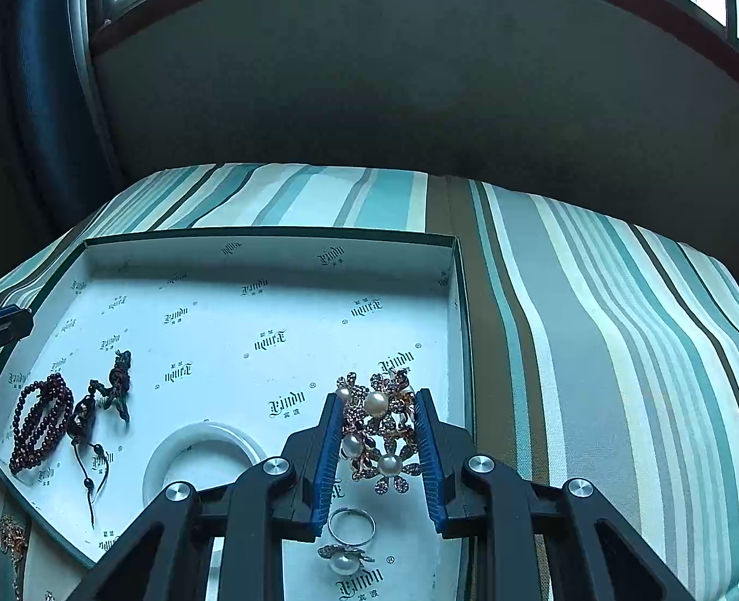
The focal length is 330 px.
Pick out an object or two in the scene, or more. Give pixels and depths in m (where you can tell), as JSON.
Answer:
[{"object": "shallow white-lined box", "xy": [266, 244], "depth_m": 0.211}, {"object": "white bangle", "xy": [201, 458]}, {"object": "knotted cord", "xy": [115, 385]}, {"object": "pearl ring", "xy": [348, 542]}]

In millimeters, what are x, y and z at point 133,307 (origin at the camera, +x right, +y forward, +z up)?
(-181, 208, -2)

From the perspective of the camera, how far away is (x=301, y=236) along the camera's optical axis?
20.5cm

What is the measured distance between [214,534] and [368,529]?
0.239 feet

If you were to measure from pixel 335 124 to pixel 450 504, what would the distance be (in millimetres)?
642

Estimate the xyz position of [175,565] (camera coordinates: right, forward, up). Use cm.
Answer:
(-3.9, 4.1, -5.1)

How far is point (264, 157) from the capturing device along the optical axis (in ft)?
2.118

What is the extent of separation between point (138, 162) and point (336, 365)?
90.6 cm

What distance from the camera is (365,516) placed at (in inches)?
4.54

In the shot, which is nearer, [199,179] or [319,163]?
[199,179]

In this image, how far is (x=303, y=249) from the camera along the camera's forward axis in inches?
8.27

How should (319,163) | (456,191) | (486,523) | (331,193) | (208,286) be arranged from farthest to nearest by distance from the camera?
1. (319,163)
2. (456,191)
3. (331,193)
4. (208,286)
5. (486,523)

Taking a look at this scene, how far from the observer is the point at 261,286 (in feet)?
0.705

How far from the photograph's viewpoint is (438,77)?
1.543 ft

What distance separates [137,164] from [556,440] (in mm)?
1025

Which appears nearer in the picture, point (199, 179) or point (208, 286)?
point (208, 286)

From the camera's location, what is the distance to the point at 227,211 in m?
0.305

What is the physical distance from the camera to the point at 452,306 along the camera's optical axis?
0.182 meters
